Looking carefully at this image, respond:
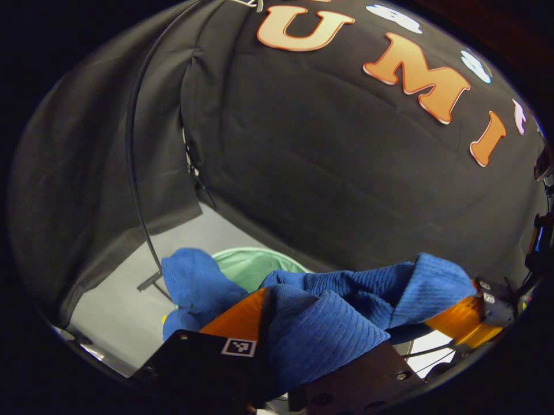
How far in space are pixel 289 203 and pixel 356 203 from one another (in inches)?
10.51

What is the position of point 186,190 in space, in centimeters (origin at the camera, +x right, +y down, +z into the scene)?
(-44.3, -9.6, 82.5)

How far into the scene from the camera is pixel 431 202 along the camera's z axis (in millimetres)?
506

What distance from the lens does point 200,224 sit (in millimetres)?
868

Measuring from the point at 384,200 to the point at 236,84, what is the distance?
0.739 metres

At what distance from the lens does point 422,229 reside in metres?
0.570

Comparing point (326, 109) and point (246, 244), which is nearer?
point (326, 109)

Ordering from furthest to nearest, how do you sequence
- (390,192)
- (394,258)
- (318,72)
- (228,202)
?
(228,202) > (394,258) > (390,192) > (318,72)

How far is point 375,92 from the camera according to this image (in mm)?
397

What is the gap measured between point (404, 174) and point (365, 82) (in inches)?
14.52

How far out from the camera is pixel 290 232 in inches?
32.99

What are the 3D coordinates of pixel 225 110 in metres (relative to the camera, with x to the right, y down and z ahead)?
(-0.204, -0.437, 0.622)

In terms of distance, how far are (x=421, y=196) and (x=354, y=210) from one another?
27.3 centimetres

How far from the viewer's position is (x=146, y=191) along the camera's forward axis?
0.653 meters

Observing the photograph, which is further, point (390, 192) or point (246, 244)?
point (246, 244)

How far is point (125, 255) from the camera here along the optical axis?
0.615 meters

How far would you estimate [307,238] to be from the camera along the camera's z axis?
0.821 m

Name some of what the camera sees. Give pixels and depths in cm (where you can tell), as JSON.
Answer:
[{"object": "pale floor", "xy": [125, 317]}, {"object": "black pole", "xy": [133, 173], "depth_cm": 29.1}, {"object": "pale green laundry hamper", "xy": [249, 262]}, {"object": "blue ribbed garment", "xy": [327, 331]}]
